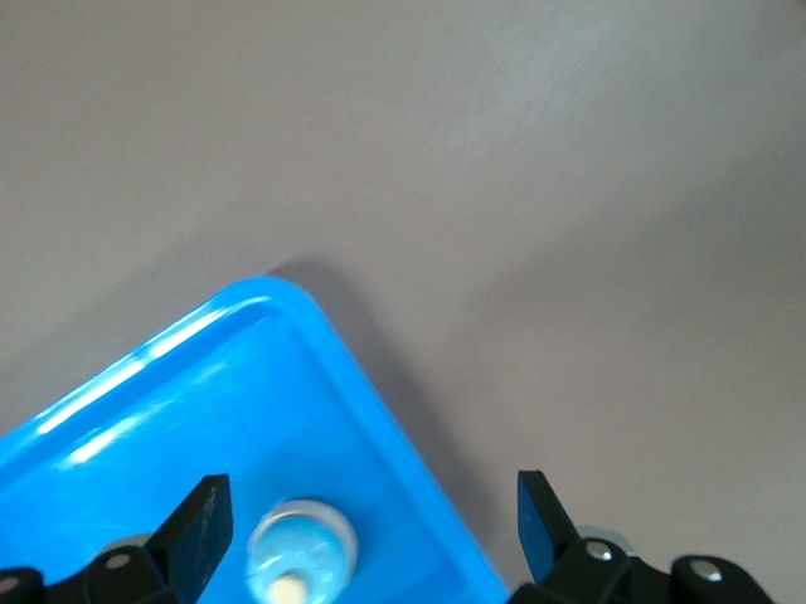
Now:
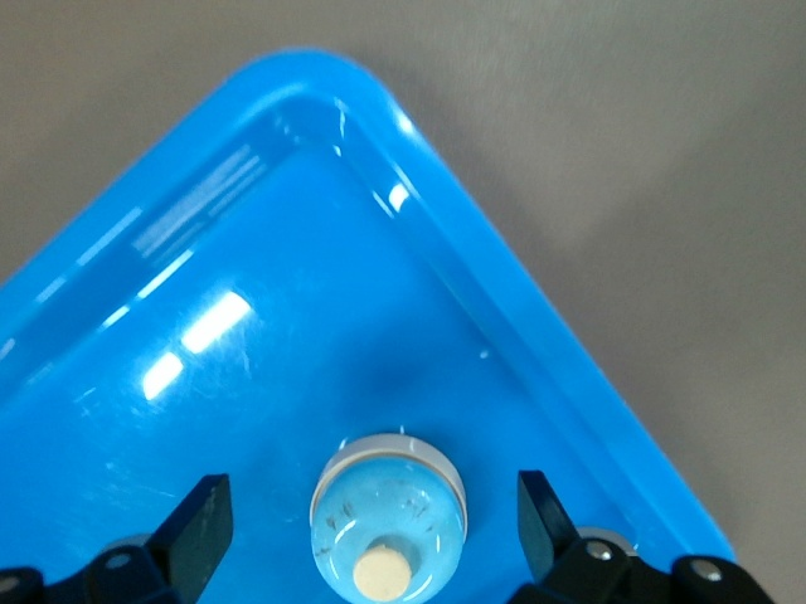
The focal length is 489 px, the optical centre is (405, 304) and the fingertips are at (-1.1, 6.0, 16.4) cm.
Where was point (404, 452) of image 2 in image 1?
[315, 514]
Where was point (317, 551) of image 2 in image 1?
[248, 575]
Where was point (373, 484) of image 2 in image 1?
[291, 534]
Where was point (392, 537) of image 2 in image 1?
[298, 571]
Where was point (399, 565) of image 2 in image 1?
[299, 590]
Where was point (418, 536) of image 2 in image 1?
[315, 571]
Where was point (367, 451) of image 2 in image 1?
[291, 511]
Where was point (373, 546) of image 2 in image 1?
[284, 575]
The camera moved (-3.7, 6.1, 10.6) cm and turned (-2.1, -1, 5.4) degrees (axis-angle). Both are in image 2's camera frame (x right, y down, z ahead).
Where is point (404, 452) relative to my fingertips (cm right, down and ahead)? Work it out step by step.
Match in image 1: (315, 514)
Lens distortion: small
Corrected for the turn = (315, 514) rotated by (2.1, 1, -5.4) degrees = (344, 500)
Parallax in x = 344 - 404 = -60 px
Pixels from centre = 344 - 405 = -61 px
Depth = (focal length * move right - pixels from centre * move ahead) / parallax = (489 * (-3.7) - (-61) * 10.6) / (-60) = (-1809.3 - (-646.6)) / (-60) = -1162.7 / (-60) = 19.4 cm
Right of the camera = (x - centre x) * depth / focal length = (404 - 405) * 19.4 / 489 = 0.0 cm
Down from the camera = (y - centre y) * depth / focal length = (452 - 304) * 19.4 / 489 = 5.9 cm
Offset = (right, down, depth) - fingertips = (0.0, 5.9, 19.4) - (-1.1, 6.0, 16.4) = (1.1, -0.1, 3.0) cm
Between the fingers? no
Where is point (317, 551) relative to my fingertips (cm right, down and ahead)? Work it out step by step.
Match in image 1: (248, 575)
Lens distortion: small
Corrected for the turn = (248, 575) rotated by (2.1, 1, -5.4) degrees = (285, 564)
Parallax in x = 285 - 317 = -32 px
Pixels from centre = 285 - 405 = -120 px
Depth = (focal length * move right - pixels from centre * move ahead) / parallax = (489 * (-3.7) - (-120) * 10.6) / (-32) = (-1809.3 - (-1272)) / (-32) = -537.3 / (-32) = 16.8 cm
Right of the camera ≈ -3.1 cm
Down from the camera ≈ 8.6 cm
Offset = (right, down, depth) - fingertips = (-3.1, 8.6, 16.8) - (-1.1, 6.0, 16.4) = (-2.0, 2.6, 0.4) cm
Between the fingers? no
